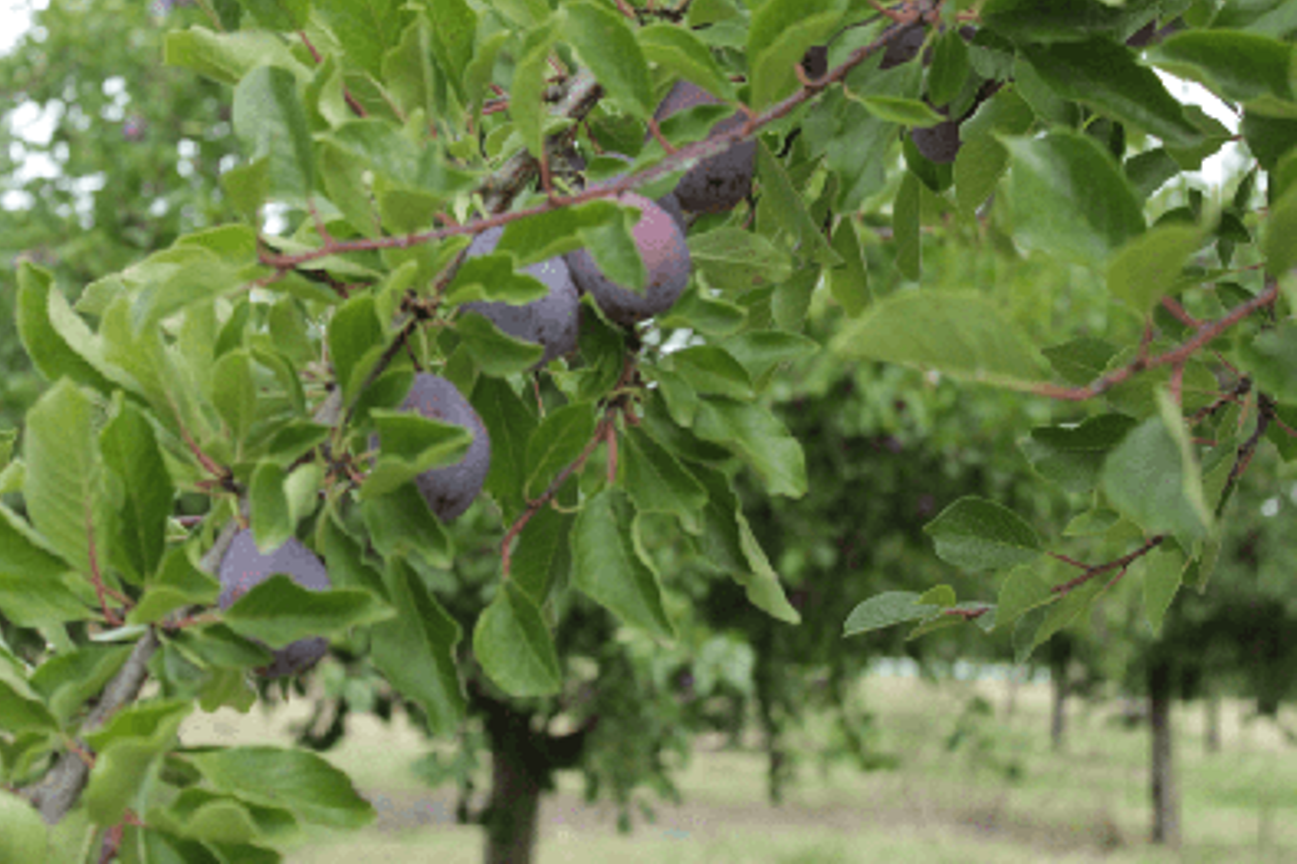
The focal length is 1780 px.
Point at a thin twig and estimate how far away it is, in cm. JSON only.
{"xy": [1157, 359], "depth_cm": 56.1}
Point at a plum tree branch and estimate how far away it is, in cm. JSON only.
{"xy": [628, 182], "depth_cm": 61.7}
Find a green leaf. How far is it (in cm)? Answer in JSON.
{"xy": [944, 340], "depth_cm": 52.0}
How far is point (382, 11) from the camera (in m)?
0.644
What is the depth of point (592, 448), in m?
0.671
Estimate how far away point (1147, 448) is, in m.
0.558
